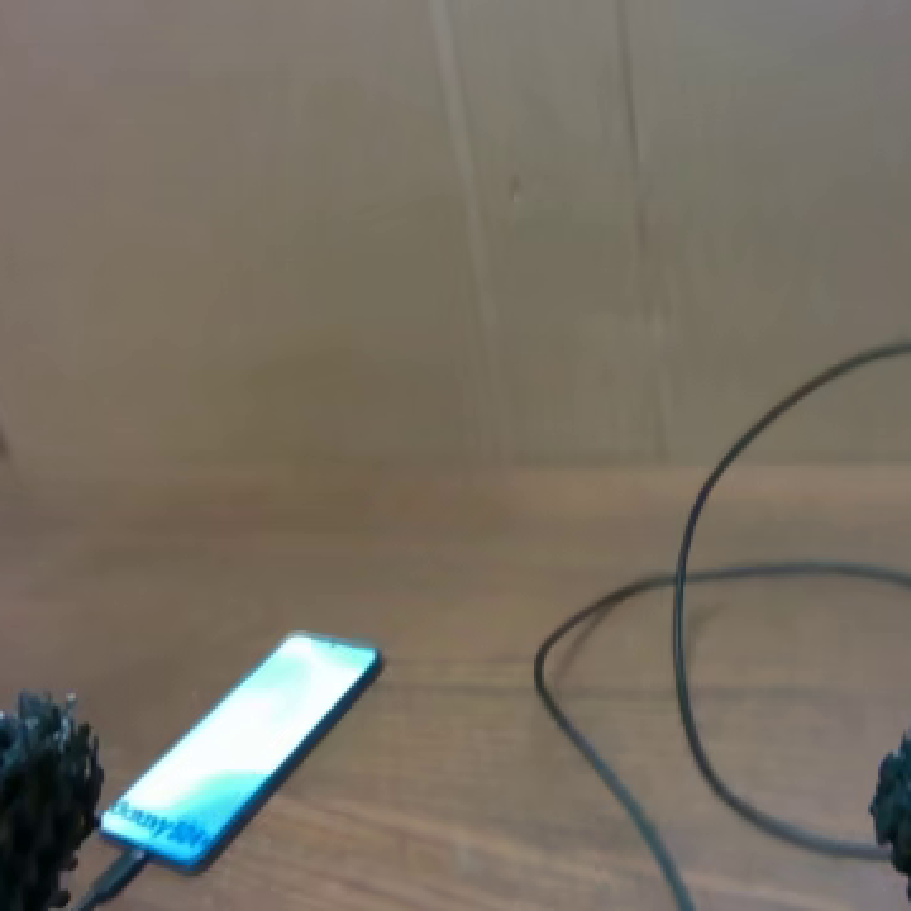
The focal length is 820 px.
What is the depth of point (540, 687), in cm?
45.1
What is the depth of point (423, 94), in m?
0.631
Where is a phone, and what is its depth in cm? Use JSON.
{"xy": [218, 773], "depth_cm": 42.7}
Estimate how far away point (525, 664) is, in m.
0.474
